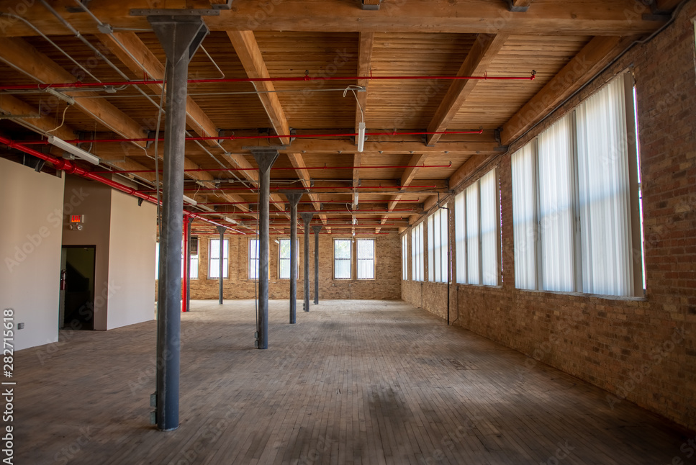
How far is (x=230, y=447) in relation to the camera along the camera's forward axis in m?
3.67

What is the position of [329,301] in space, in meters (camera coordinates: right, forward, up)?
(-0.97, 22.92, -3.62)

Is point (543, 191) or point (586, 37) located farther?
point (543, 191)

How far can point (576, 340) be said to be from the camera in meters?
6.03

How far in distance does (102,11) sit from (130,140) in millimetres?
4236

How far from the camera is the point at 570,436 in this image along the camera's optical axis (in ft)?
12.6

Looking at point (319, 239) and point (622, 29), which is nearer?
point (622, 29)

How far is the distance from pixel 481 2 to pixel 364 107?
9.32 feet

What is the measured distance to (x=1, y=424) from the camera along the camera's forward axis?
166 inches

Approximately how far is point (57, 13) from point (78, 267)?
9544 mm

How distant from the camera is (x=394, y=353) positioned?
807 cm

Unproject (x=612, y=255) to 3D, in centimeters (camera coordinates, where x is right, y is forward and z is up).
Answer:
(317, 525, -27)

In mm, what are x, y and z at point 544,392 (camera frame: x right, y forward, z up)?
(2364, 5258, -1926)

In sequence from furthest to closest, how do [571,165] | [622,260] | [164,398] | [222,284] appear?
[222,284] > [571,165] > [622,260] > [164,398]

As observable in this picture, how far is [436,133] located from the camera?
321 inches

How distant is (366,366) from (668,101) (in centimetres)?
515

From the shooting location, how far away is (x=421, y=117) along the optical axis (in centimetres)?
821

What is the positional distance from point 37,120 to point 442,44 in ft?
23.1

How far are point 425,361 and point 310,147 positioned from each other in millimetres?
4597

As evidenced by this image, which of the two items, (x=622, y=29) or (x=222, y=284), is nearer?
(x=622, y=29)

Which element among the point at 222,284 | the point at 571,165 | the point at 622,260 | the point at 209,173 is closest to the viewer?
the point at 622,260

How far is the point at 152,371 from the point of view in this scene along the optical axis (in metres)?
6.63

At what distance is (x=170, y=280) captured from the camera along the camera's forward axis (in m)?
4.17
